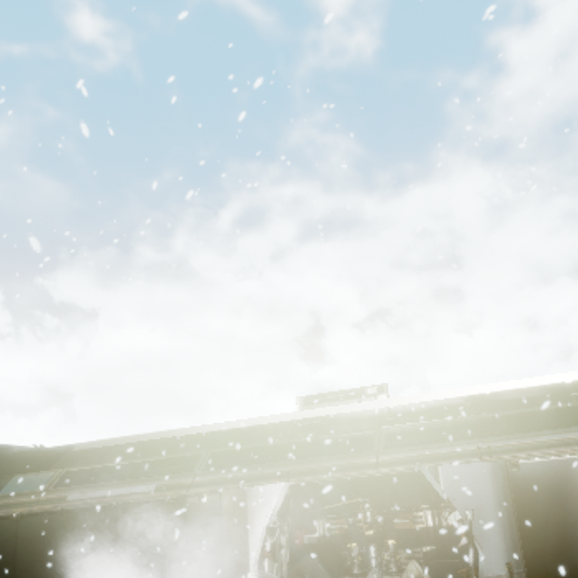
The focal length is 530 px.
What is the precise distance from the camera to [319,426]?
1129cm

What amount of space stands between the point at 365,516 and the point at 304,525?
323 cm

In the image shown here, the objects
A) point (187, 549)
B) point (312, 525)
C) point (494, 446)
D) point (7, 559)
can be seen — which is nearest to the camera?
point (494, 446)

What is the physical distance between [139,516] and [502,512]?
6319 millimetres

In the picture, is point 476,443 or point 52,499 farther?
point 52,499

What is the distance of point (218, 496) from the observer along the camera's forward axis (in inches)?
359

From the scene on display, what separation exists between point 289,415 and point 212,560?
4.17m

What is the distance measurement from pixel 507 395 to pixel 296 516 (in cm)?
1067

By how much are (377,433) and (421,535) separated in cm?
781

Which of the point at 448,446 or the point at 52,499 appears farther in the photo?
the point at 52,499

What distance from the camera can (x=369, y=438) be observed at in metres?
13.5

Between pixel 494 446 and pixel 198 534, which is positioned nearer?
pixel 494 446

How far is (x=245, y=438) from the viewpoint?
11.7m

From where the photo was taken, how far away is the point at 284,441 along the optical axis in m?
10.0

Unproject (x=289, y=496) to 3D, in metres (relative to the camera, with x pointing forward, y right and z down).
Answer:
(8.79, 0.02, 3.70)

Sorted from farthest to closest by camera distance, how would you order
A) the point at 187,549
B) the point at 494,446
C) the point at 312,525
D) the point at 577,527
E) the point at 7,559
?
the point at 312,525
the point at 7,559
the point at 187,549
the point at 494,446
the point at 577,527

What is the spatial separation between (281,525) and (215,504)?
1.29 m

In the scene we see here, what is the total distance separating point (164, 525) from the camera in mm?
9059

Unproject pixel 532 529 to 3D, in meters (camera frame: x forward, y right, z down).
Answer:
(7.19, 3.63, 3.62)

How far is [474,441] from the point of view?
27.5 feet

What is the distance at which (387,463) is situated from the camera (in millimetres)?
8561

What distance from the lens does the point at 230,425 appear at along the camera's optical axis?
12.7m

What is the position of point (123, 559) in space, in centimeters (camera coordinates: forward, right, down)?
(910, -300, 497)
